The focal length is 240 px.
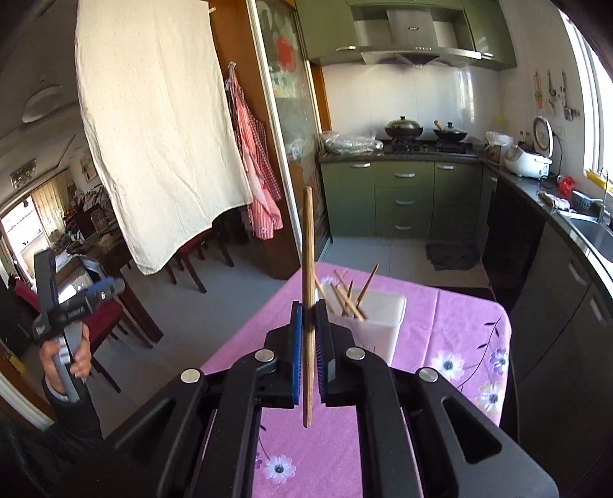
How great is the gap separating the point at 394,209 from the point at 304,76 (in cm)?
127.0

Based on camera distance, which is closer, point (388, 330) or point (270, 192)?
point (388, 330)

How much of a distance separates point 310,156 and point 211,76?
2.986 ft

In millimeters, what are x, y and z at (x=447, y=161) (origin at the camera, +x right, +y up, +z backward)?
(1020, 656, -1371)

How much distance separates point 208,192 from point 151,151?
425 millimetres

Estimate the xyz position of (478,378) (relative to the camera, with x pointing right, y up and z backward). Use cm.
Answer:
(32.6, -23.5, -30.6)

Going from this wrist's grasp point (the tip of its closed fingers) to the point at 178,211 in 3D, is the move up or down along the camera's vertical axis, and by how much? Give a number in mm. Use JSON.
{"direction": "up", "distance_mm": 230}

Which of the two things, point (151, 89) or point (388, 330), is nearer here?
point (388, 330)

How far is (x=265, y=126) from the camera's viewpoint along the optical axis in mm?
1160

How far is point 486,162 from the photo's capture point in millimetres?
1209

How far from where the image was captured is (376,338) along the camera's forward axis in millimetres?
323

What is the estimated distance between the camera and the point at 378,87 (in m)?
1.645

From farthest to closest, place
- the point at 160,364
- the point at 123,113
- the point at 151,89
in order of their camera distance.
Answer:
the point at 160,364
the point at 151,89
the point at 123,113

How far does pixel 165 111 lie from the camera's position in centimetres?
78.3

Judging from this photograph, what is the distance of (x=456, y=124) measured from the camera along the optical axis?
61.57 inches

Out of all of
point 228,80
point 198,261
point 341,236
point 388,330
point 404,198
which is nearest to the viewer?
point 388,330

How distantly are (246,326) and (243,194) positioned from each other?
3.067ft

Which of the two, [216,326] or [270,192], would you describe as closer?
[270,192]

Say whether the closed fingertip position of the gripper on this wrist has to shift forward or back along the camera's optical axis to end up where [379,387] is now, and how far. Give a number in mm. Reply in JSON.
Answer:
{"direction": "back", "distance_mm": 71}

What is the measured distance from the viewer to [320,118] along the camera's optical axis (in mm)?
1816

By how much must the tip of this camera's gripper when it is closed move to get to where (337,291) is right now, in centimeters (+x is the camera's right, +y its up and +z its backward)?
(5.1, -2.5, -23.8)

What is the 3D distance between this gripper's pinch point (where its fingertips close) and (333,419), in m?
0.318

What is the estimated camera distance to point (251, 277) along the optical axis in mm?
1910

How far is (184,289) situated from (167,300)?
194mm

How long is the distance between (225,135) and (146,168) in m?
0.530

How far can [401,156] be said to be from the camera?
1.490 m

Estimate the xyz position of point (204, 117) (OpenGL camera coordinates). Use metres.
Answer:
(-0.538, 0.729, -1.037)
